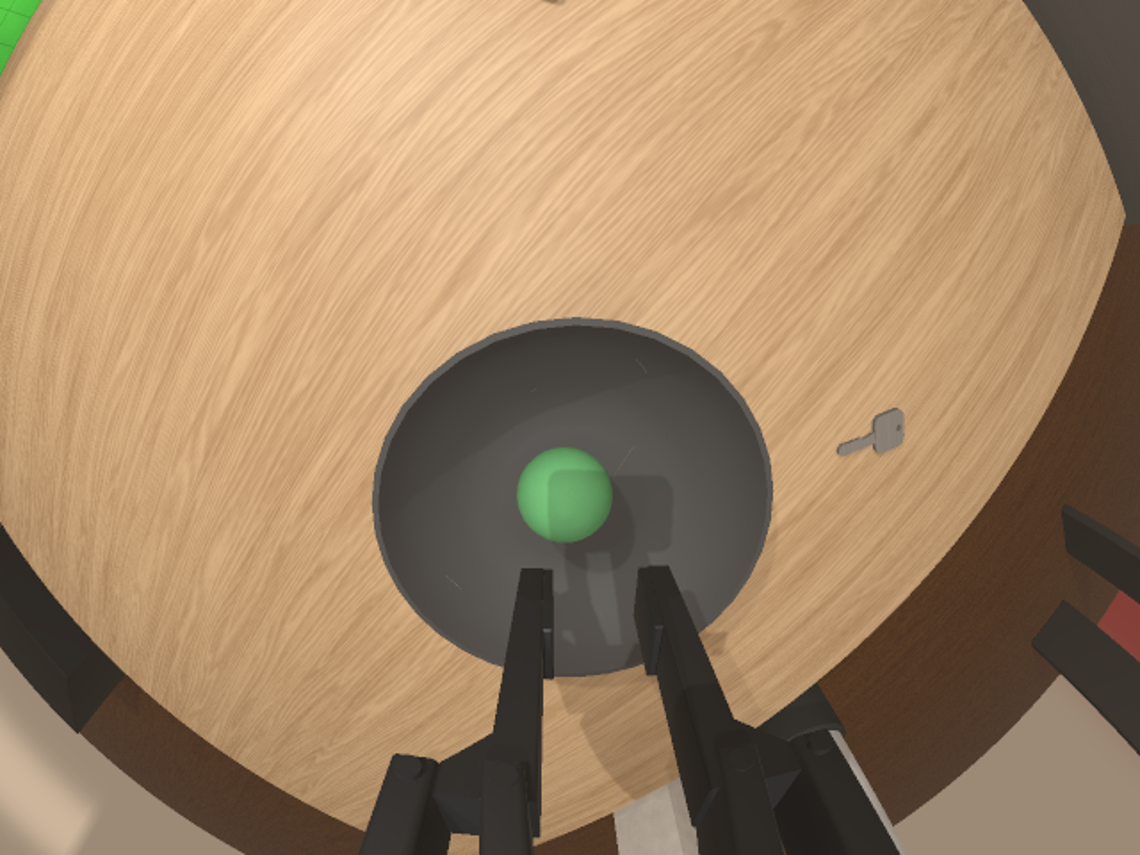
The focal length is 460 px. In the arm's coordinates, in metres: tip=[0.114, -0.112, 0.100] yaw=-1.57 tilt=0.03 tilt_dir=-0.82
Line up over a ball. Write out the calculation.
Ball: at (565, 494)
Spot straight below the gripper: (578, 489)
Offset right in the picture ≈ -0.005 m
Offset up in the picture ≈ -0.001 m
Picture right, in the arm's axes = (cos(yaw), sin(yaw)) = (cos(-1.57), sin(-1.57)) = (0.001, -1.000)
Picture up, in the arm's axes = (-sin(yaw), cos(yaw)) = (1.000, 0.001)
Move = offset right × picture right + offset up × picture up = -0.005 × (0.001, -1.000) + (-0.001) × (1.000, 0.001) = (-0.001, 0.005) m
Target = tip + move = (0.114, -0.112) + (-0.001, 0.005) = (0.113, -0.107) m
Distance to move = √((-0.001)² + 0.005²) = 0.005 m
Lined up before moving (within 0.02 m)? 0.005 < 0.02, so yes
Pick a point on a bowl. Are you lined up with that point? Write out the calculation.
Bowl: at (610, 410)
Spot straight below the gripper: (578, 489)
Offset right in the picture ≈ 0.017 m
Offset up in the picture ≈ 0.023 m
Picture right, in the arm's axes = (cos(yaw), sin(yaw)) = (cos(-1.57), sin(-1.57)) = (0.001, -1.000)
Picture up, in the arm's axes = (-sin(yaw), cos(yaw)) = (1.000, 0.001)
Move = offset right × picture right + offset up × picture up = 0.017 × (0.001, -1.000) + 0.023 × (1.000, 0.001) = (0.023, -0.017) m
Target = tip + move = (0.114, -0.112) + (0.023, -0.017) = (0.137, -0.129) m
Distance to move = √(0.023² + (-0.017)²) = 0.029 m
Lined up (within 0.02 m)? 0.029 ≥ 0.02, so no
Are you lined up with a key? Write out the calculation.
Key: at (880, 433)
Spot straight below the gripper: (578, 489)
Offset right in the picture ≈ 0.182 m
Offset up in the picture ≈ 0.009 m
Picture right, in the arm's axes = (cos(yaw), sin(yaw)) = (cos(-1.57), sin(-1.57)) = (0.001, -1.000)
Picture up, in the arm's axes = (-sin(yaw), cos(yaw)) = (1.000, 0.001)
Move = offset right × picture right + offset up × picture up = 0.182 × (0.001, -1.000) + 0.009 × (1.000, 0.001) = (0.009, -0.182) m
Target = tip + move = (0.114, -0.112) + (0.009, -0.182) = (0.123, -0.294) m
Distance to move = √(0.009² + (-0.182)²) = 0.182 m
Lined up (within 0.02 m)? 0.182 ≥ 0.02, so no
